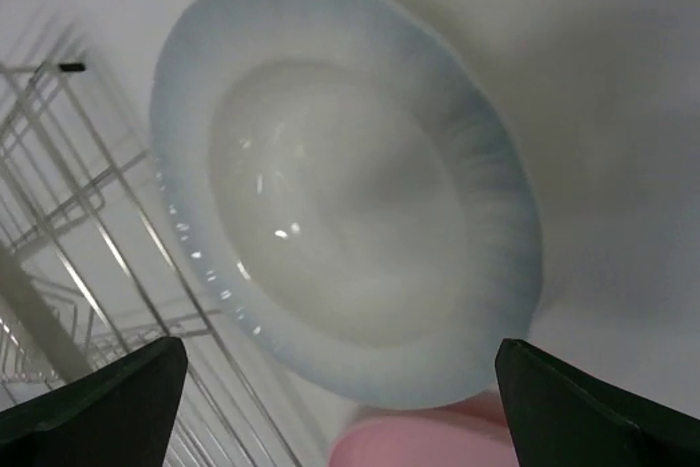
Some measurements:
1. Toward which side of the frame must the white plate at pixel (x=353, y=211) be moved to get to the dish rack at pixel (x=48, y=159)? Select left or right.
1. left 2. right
1. left
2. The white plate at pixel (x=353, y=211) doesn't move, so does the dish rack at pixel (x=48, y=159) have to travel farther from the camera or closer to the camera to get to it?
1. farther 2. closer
2. closer
